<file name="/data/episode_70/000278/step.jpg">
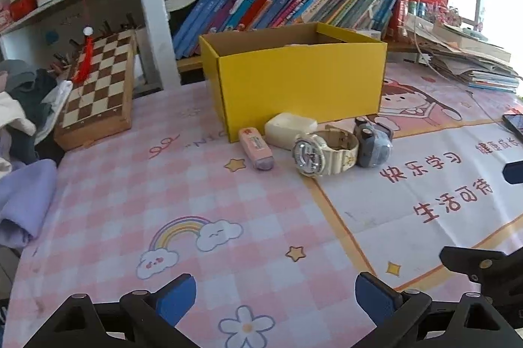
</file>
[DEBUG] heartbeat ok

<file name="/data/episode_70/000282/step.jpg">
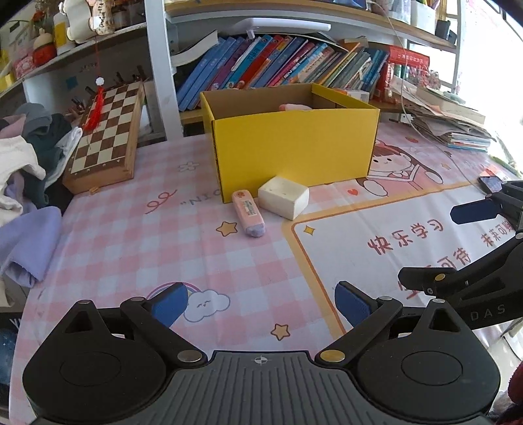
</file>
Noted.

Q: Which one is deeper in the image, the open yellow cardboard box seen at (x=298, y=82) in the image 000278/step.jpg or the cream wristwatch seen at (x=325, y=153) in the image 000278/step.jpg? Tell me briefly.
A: Probably the open yellow cardboard box.
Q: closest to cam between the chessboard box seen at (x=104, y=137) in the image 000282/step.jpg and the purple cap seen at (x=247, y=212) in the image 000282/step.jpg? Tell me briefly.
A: The purple cap is closest.
